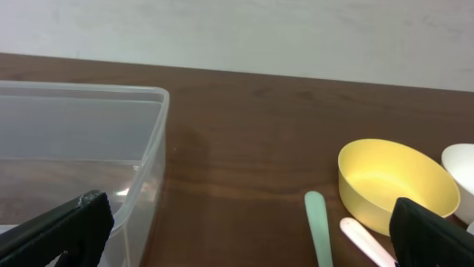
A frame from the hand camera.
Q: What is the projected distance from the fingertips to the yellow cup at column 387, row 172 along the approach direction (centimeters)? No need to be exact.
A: 23 centimeters
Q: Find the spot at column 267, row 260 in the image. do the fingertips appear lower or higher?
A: higher
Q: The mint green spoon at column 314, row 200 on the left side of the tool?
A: no
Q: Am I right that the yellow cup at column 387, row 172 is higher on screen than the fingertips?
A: yes
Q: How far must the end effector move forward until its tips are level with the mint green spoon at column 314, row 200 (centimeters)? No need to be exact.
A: 18 centimeters
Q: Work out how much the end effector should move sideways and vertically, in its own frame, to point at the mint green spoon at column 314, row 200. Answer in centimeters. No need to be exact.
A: 7 centimeters right / 15 centimeters down
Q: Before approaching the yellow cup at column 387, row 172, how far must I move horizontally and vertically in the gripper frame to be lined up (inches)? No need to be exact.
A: 7 inches right / 6 inches down
